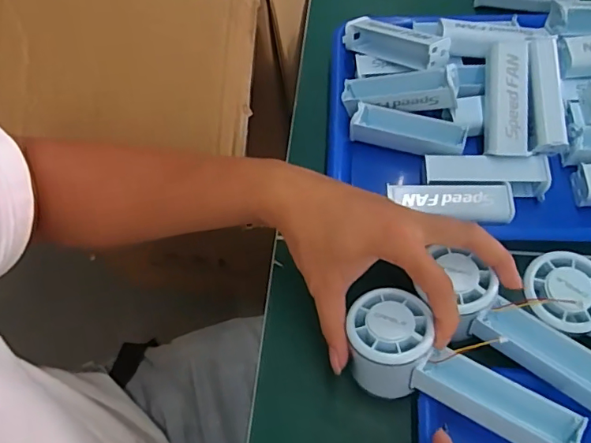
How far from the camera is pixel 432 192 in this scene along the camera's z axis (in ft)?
1.353

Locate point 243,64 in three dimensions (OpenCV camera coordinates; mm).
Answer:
(-44, -134, 427)

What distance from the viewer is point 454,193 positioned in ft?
1.345

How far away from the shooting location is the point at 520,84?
16.53 inches

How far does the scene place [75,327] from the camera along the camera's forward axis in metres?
1.260

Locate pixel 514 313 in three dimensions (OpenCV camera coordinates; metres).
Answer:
(0.150, 0.063, 0.340)

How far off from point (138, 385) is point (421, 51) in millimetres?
428

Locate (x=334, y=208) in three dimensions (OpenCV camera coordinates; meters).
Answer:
(0.025, -0.008, 0.320)

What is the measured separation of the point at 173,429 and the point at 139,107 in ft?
0.976

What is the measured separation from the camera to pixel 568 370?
323 mm

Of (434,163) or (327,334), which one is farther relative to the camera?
(434,163)

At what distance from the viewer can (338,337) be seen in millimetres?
335

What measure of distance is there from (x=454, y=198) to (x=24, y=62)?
386mm

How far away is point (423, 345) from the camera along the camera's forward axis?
315 mm

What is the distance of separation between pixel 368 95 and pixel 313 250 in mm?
198

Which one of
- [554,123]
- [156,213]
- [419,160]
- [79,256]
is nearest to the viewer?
[156,213]

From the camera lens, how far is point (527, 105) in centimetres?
41.9

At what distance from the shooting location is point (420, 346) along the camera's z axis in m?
0.314

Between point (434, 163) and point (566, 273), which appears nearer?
point (566, 273)

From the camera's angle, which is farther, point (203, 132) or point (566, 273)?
point (203, 132)

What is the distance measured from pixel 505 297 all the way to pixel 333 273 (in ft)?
0.405

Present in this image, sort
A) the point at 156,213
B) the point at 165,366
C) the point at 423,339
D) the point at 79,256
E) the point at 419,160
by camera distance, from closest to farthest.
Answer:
the point at 423,339
the point at 156,213
the point at 419,160
the point at 165,366
the point at 79,256

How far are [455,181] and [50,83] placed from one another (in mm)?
357
